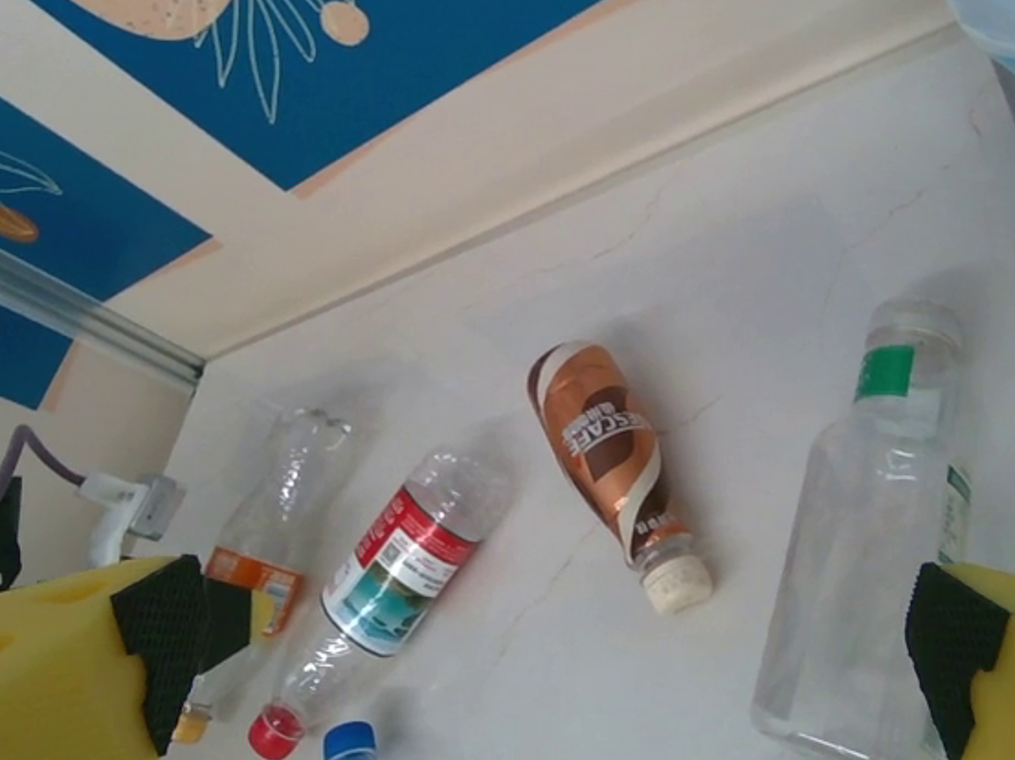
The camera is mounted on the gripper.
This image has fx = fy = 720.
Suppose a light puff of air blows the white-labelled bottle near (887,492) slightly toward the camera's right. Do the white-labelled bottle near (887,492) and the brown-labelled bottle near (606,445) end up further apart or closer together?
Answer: further apart
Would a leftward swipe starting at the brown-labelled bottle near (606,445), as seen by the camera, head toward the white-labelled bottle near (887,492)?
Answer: no
